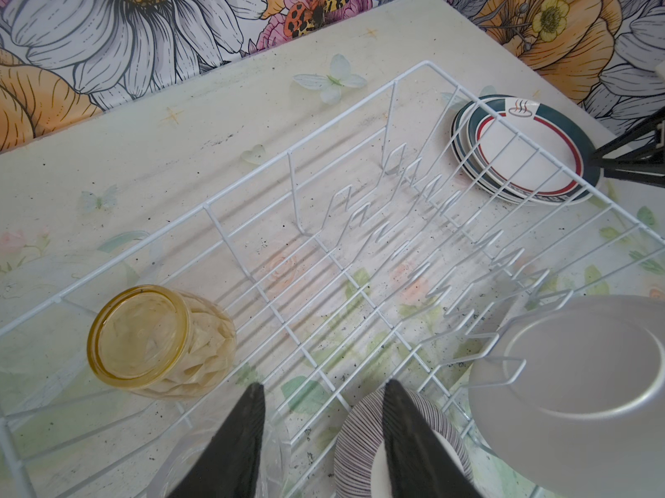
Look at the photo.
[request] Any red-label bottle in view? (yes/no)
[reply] no
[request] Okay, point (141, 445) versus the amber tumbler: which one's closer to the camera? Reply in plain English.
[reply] Between point (141, 445) and the amber tumbler, the one closer to the camera is the amber tumbler.
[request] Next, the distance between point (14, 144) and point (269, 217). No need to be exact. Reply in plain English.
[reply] The actual distance between point (14, 144) and point (269, 217) is close to 0.37 m.
